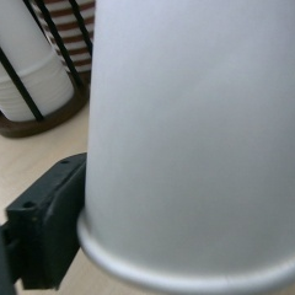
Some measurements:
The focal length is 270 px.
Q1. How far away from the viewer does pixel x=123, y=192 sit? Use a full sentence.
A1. The distance between the lens and pixel x=123, y=192 is 2.4 in.

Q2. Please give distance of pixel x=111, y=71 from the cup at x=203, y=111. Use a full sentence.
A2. The direct distance between pixel x=111, y=71 and the cup at x=203, y=111 works out to 0.9 in.

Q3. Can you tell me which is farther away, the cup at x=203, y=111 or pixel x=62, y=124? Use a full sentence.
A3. Of the cup at x=203, y=111 and pixel x=62, y=124, the one sitting further away is pixel x=62, y=124.

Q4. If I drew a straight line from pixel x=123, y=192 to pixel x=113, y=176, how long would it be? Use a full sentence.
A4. Between pixel x=123, y=192 and pixel x=113, y=176, the distance is 0.2 in.

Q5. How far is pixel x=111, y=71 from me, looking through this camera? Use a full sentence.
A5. From the viewpoint of this photo, pixel x=111, y=71 is 2.4 in away.

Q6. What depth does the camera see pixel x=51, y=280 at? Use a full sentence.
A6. Pixel x=51, y=280 lies at roughly 2.7 in from the camera.

